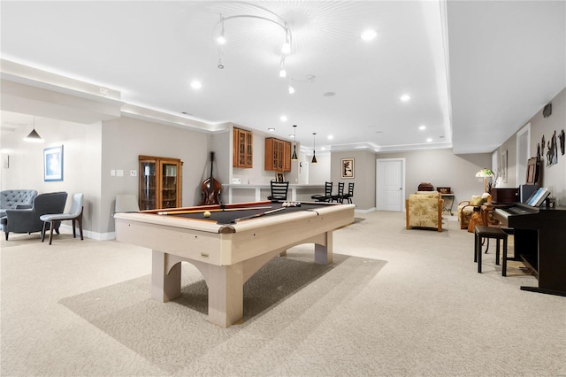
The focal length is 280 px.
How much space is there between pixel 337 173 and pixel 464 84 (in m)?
7.30

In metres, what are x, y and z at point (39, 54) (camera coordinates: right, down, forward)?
(-2.92, -1.61, 3.38)

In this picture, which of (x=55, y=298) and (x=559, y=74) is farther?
(x=559, y=74)

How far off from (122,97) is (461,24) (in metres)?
5.06

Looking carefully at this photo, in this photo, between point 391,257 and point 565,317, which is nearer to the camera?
point 565,317

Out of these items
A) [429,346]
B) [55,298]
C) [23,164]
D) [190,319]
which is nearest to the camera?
[429,346]

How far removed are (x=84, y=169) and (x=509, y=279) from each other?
6.82 metres

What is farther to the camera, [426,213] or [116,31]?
[426,213]

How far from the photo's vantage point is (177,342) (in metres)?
1.79

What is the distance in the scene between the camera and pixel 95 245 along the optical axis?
4.61 meters

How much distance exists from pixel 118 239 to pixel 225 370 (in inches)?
58.9

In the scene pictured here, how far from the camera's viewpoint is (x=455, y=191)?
395 inches

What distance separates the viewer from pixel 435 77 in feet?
12.9

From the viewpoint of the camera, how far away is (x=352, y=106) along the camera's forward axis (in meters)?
5.47

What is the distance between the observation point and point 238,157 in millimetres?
6980

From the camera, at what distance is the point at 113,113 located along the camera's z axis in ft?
15.6

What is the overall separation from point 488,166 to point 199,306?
35.5 feet

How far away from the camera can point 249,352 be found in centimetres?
169

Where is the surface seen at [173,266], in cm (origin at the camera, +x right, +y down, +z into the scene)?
(-96, 69, 246)

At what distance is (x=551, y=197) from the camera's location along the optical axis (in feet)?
12.3

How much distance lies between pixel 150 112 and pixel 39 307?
4.23 m

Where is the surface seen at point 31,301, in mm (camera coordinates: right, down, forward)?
(-2154, 965, 2410)

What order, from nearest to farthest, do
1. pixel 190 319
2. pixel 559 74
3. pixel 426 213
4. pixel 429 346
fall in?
1. pixel 429 346
2. pixel 190 319
3. pixel 559 74
4. pixel 426 213
